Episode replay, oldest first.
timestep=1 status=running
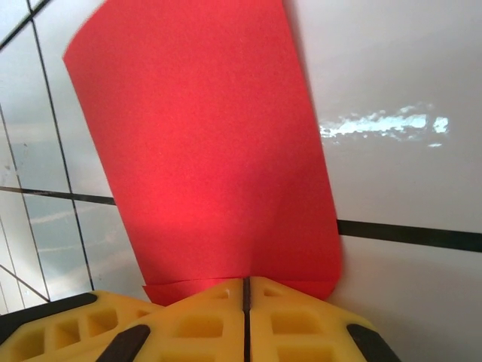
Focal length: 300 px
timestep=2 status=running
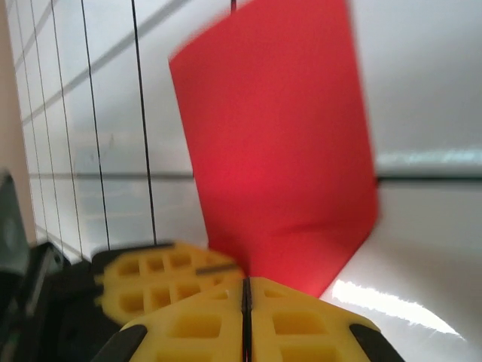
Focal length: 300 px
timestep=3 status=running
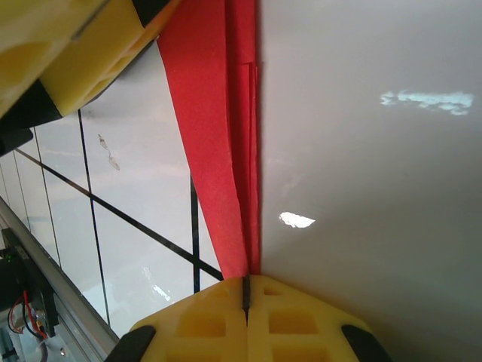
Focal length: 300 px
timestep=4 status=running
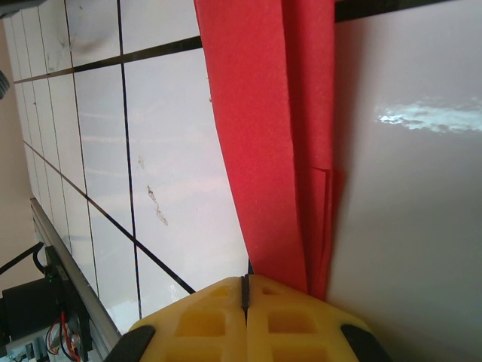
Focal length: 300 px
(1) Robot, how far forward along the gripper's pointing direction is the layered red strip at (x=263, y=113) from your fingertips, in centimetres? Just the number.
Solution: 0.9
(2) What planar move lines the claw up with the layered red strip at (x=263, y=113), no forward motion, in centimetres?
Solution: right: 0.4, up: 5.4
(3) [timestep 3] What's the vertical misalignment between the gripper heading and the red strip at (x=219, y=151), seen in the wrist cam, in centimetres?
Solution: up: 4.1
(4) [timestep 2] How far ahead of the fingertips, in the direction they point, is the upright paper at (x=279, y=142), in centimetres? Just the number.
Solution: 5.3
